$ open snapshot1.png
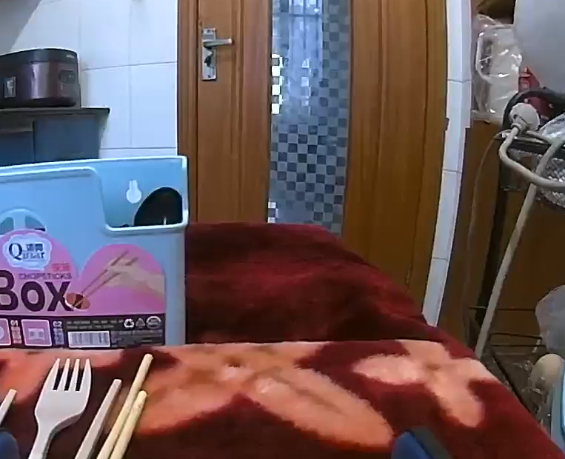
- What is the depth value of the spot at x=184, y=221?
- It's about 26.7 cm away.
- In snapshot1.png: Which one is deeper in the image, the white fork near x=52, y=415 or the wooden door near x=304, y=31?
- Farther: the wooden door
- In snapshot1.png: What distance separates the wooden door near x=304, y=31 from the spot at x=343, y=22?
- Around 13.1 cm.
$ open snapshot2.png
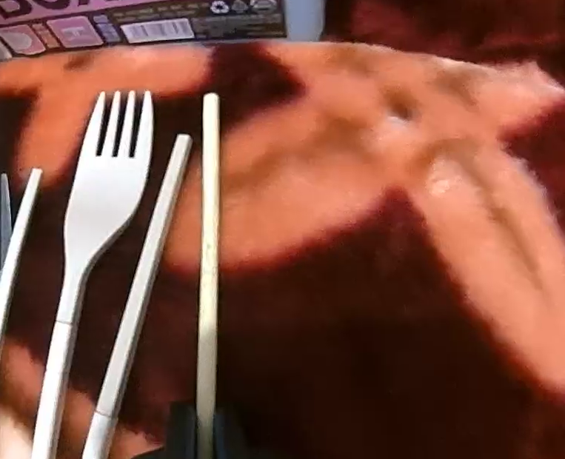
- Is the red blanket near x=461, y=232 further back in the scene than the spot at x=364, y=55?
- No
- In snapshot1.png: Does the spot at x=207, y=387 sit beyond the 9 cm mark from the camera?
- Yes
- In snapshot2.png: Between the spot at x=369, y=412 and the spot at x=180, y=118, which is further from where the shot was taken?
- The spot at x=180, y=118 is more distant.
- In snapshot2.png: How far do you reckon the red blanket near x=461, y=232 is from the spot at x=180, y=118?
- I'd say 9.5 cm.
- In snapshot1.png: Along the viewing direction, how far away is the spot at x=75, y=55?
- I'd estimate 134.1 cm.
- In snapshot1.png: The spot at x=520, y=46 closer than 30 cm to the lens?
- No
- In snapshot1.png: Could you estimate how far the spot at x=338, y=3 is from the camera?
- Its depth is about 135.2 cm.
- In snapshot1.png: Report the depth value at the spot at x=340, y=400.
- Close to 21.7 cm.
